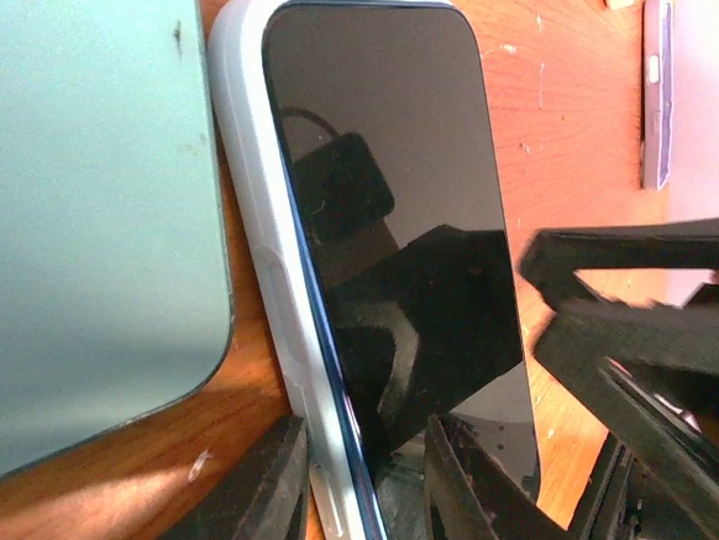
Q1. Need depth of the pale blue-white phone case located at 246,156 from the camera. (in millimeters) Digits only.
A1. 75

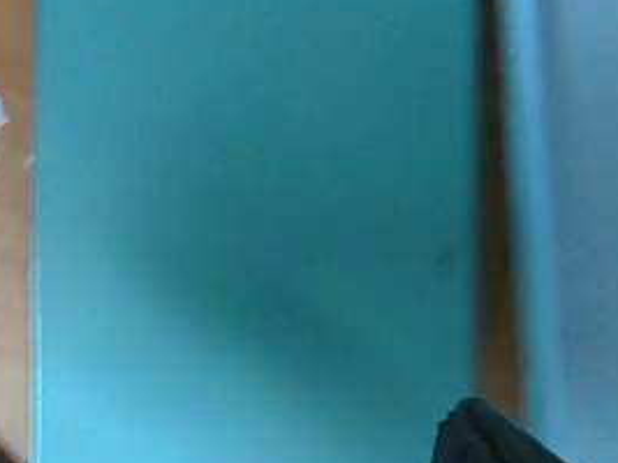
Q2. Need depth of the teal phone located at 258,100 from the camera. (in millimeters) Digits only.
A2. 148

